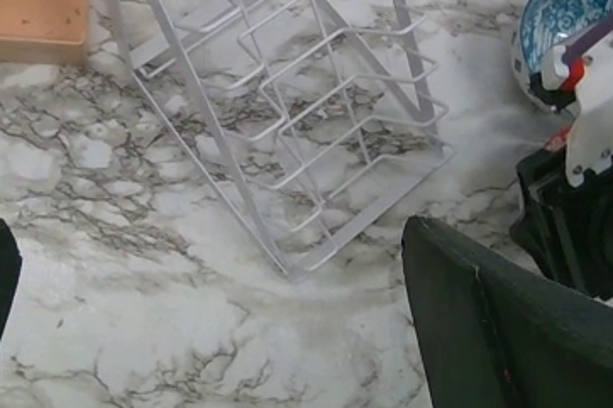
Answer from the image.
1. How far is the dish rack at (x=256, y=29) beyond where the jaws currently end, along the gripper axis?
around 31.8 cm
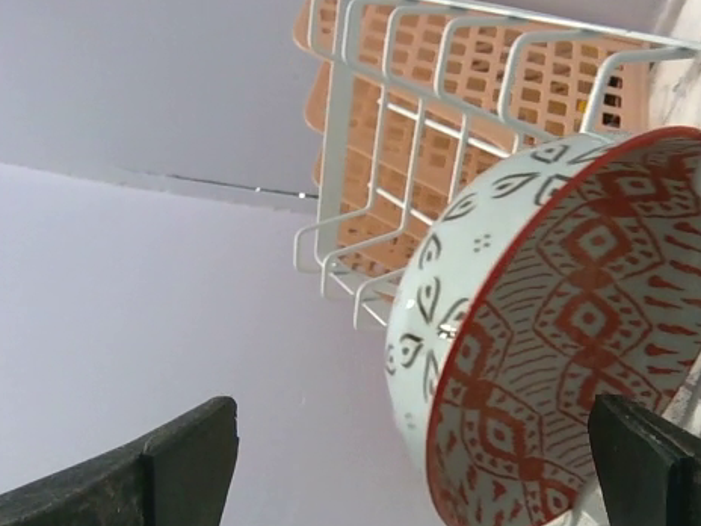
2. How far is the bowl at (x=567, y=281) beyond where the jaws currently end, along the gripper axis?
around 2.1 cm
